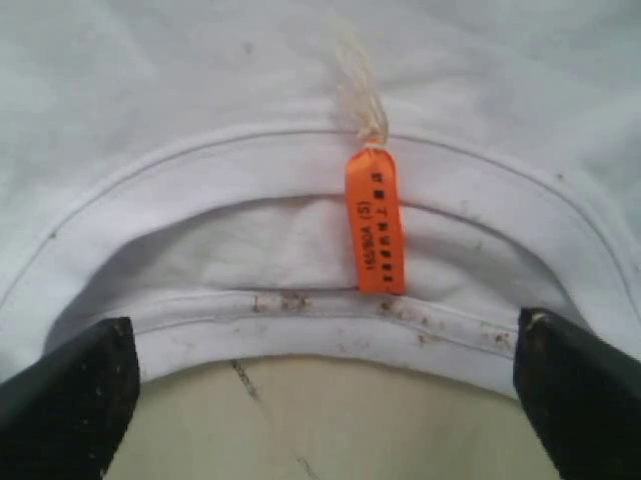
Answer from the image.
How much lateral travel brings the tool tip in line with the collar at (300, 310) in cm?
0.7 left
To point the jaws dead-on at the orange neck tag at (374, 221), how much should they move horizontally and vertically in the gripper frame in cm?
1.4 right / 2.4 up
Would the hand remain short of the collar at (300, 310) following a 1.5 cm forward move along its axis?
yep
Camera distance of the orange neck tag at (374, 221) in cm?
13.5
